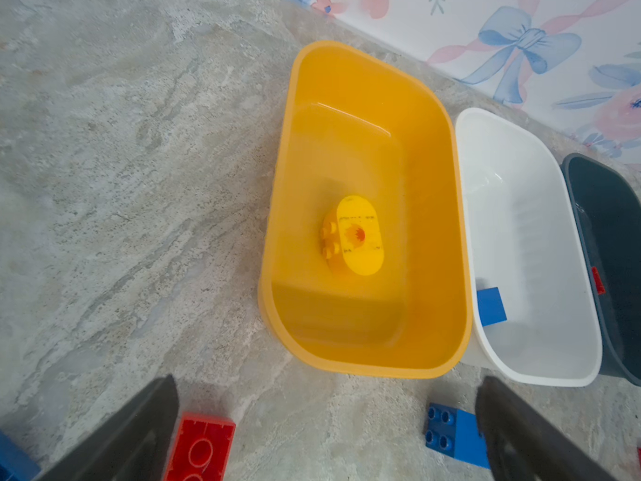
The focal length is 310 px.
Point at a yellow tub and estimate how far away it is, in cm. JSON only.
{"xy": [368, 132], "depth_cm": 33.8}
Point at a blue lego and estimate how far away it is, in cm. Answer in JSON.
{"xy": [455, 438], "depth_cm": 23.9}
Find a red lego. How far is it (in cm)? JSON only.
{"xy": [198, 462], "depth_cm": 17.8}
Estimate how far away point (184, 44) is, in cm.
28.5
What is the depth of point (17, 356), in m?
0.177
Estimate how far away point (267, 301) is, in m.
0.178
